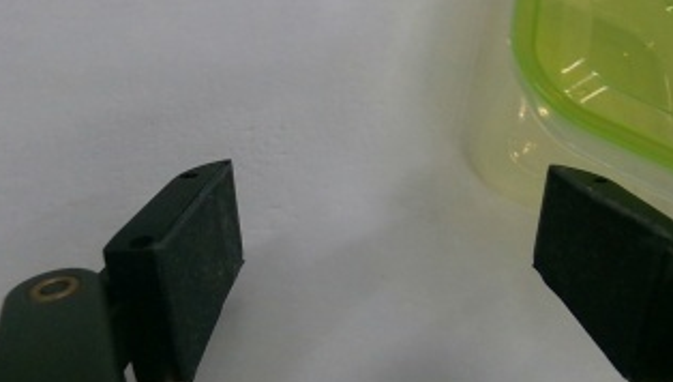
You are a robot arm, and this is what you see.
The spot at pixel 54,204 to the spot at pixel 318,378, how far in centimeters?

7.6 centimetres

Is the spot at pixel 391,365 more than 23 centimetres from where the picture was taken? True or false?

false

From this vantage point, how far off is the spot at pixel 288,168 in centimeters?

13.7 centimetres

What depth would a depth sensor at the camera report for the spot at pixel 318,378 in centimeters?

11.0 centimetres

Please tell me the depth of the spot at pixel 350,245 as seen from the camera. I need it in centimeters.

12.9 centimetres

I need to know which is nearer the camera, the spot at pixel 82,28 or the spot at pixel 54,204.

the spot at pixel 54,204

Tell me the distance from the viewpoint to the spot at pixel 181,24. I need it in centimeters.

15.3 centimetres

